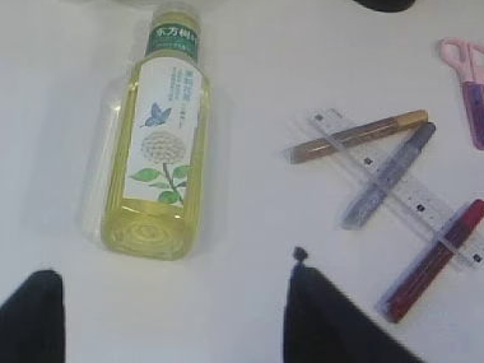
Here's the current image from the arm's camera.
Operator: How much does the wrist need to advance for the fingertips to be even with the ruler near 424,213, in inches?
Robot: 12.4 inches
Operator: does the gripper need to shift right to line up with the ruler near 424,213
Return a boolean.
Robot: True
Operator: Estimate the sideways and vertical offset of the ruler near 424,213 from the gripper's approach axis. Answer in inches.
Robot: 7.4 inches to the right; 5.4 inches down
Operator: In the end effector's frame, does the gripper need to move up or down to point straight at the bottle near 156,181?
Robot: Down
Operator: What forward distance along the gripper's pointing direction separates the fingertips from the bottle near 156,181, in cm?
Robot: 24.5 centimeters
